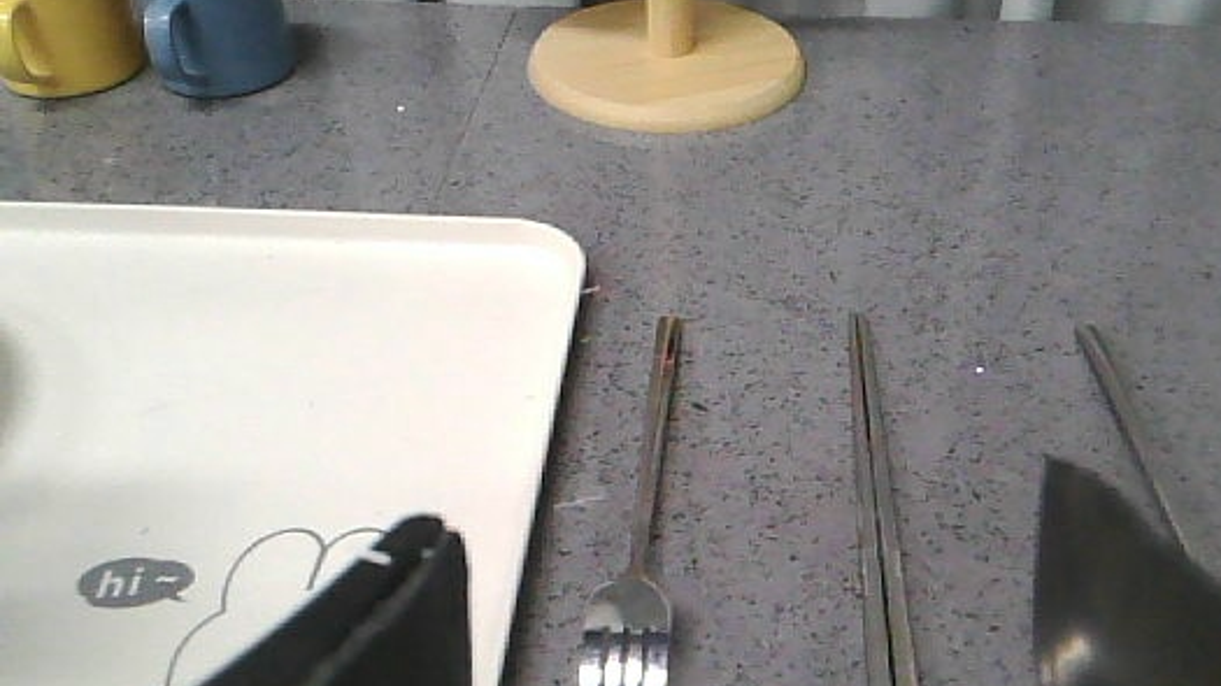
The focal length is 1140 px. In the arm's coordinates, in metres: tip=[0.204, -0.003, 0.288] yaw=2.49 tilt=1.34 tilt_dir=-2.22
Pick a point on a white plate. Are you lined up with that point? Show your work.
White plate: pixel (240, 389)
Spot straight below the gripper: below the image
Error right in the image ≈ -0.179 m
Error up in the image ≈ 0.230 m
Image right, in the arm's axes = (cos(yaw), sin(yaw)) = (cos(2.49), sin(2.49)) = (-0.795, 0.606)
Image up, in the arm's axes = (-sin(yaw), cos(yaw)) = (-0.606, -0.795)
Move = error right × image right + error up × image up = -0.179 × (-0.795, 0.606) + 0.230 × (-0.606, -0.795) = (0.003, -0.291) m
Target = tip + move = (0.204, -0.003) + (0.003, -0.291) = (0.207, -0.294) m
Length of the move = √(0.003² + (-0.291)²) = 0.291 m
Lined up (within 0.02 m)? 0.291 ≥ 0.02, so no
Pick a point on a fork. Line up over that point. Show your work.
Fork: pixel (629, 615)
Spot straight below the gripper: below the image
Error right in the image ≈ -0.037 m
Error up in the image ≈ 0.131 m
Image right, in the arm's axes = (cos(yaw), sin(yaw)) = (cos(2.49), sin(2.49)) = (-0.795, 0.606)
Image up, in the arm's axes = (-sin(yaw), cos(yaw)) = (-0.606, -0.795)
Move = error right × image right + error up × image up = -0.037 × (-0.795, 0.606) + 0.131 × (-0.606, -0.795) = (-0.050, -0.127) m
Target = tip + move = (0.204, -0.003) + (-0.050, -0.127) = (0.154, -0.130) m
Length of the move = √((-0.050)² + (-0.127)²) = 0.136 m
Lined up before the move (within 0.02 m)? 0.136 ≥ 0.02, so no
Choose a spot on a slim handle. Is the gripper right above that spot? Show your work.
Slim handle: pixel (668, 326)
Spot straight below the gripper: below the image
Error right in the image ≈ -0.034 m
Error up in the image ≈ 0.272 m
Image right, in the arm's axes = (cos(yaw), sin(yaw)) = (cos(2.49), sin(2.49)) = (-0.795, 0.606)
Image up, in the arm's axes = (-sin(yaw), cos(yaw)) = (-0.606, -0.795)
Move = error right × image right + error up × image up = -0.034 × (-0.795, 0.606) + 0.272 × (-0.606, -0.795) = (-0.138, -0.237) m
Target = tip + move = (0.204, -0.003) + (-0.138, -0.237) = (0.066, -0.240) m
Length of the move = √((-0.138)² + (-0.237)²) = 0.274 m
Lined up (within 0.02 m)? 0.274 ≥ 0.02, so no
